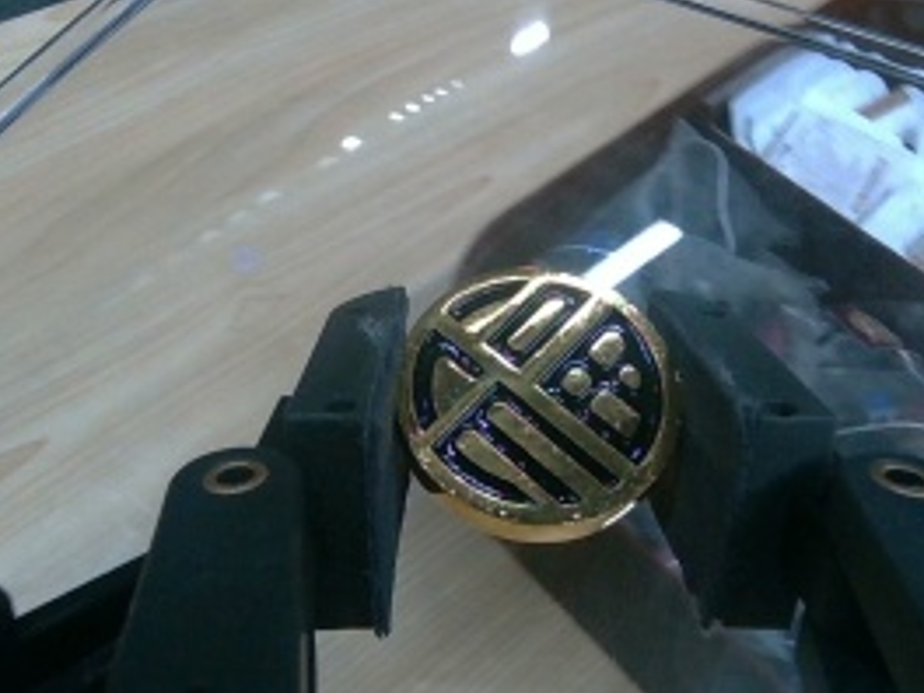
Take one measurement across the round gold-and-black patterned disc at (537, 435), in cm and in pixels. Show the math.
Real size ≈ 3.3 cm
Endpoints: (537, 274), (537, 540)
Apparent size = 540 - 274 = 266 px
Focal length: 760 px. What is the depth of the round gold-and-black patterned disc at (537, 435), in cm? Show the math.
Depth = focal length × real size / apparent size = 760 × 3.3 / 266 = 9.4 cm
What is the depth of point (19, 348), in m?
0.24
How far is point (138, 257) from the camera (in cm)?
26.1
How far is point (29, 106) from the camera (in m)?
0.30
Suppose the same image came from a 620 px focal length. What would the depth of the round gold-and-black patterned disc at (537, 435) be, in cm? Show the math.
Depth = focal length × real size / apparent size = 620 × 3.3 / 266 = 7.7 cm
